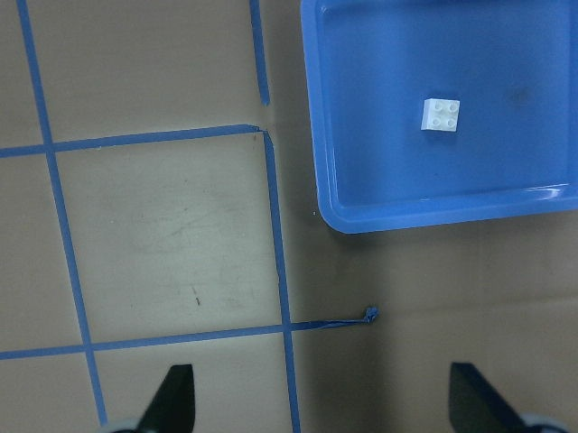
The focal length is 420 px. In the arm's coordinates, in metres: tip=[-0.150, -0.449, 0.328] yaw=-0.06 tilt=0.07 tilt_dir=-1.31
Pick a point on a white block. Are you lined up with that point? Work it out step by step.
White block: pixel (440, 112)
Spot straight below the gripper: (295, 218)
Error right in the picture ≈ 0.155 m
Error up in the picture ≈ 0.117 m
Picture right, in the arm's axes = (cos(yaw), sin(yaw)) = (cos(-0.06), sin(-0.06)) = (0.998, -0.060)
Picture up, in the arm's axes = (-sin(yaw), cos(yaw)) = (0.060, 0.998)
Move = error right · picture right + error up · picture up = 0.155 · (0.998, -0.060) + 0.117 · (0.060, 0.998) = (0.162, 0.107) m
New position = tip + move = (-0.150, -0.449) + (0.162, 0.107) = (0.012, -0.342) m
Length of the move = √(0.162² + 0.107²) = 0.194 m
Lined up (within 0.02 m)? 0.194 ≥ 0.02, so no
